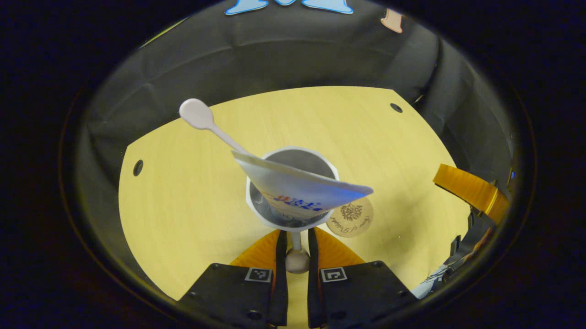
[request] Determine whether the spot at (x=332, y=84) or the spot at (x=270, y=145) is closer to the camera.
[reply] The spot at (x=270, y=145).
[request] Determine whether the spot at (x=252, y=215) or the spot at (x=274, y=135) is closer to the camera.
[reply] The spot at (x=252, y=215).
[request] Determine whether the spot at (x=215, y=223) or the spot at (x=184, y=148) is closer to the camera.
[reply] The spot at (x=215, y=223).
[request] How much distance separates the camera from the spot at (x=395, y=249)?
[reply] 17.8 centimeters.
[request] what is distance between the spot at (x=395, y=249) and the spot at (x=270, y=145)
[reply] 32.6 centimeters.
